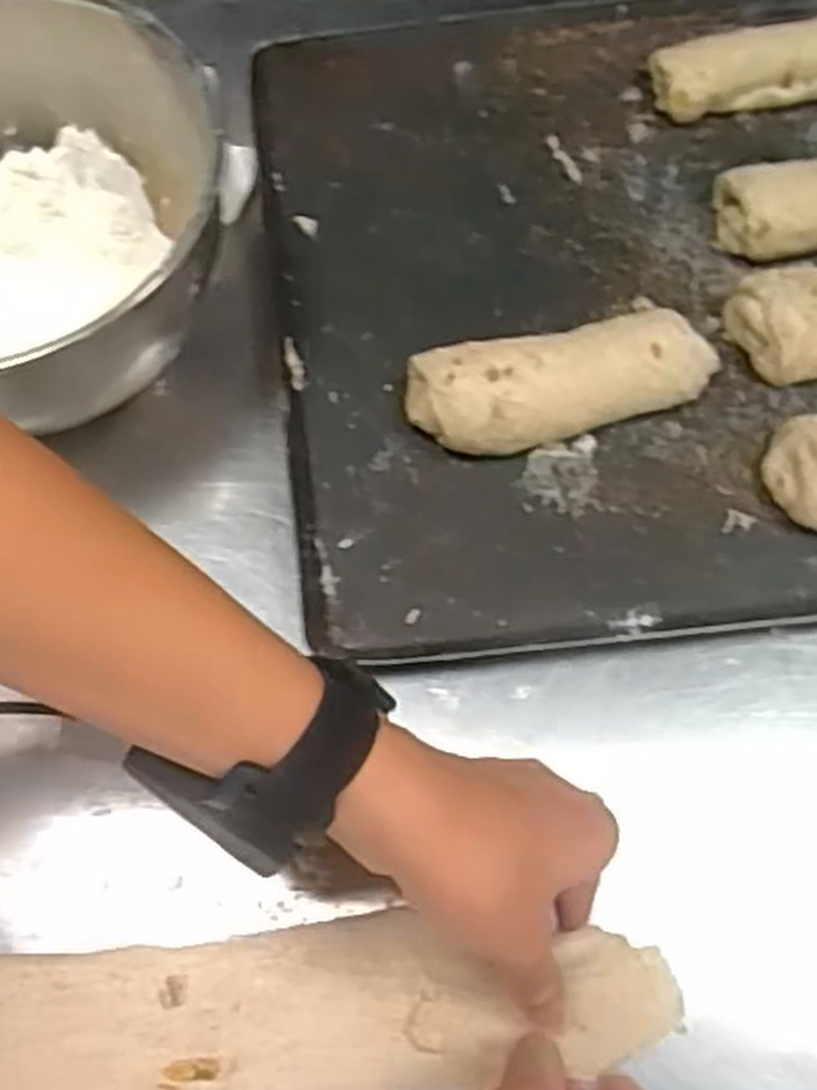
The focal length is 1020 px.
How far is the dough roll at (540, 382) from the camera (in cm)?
50.8
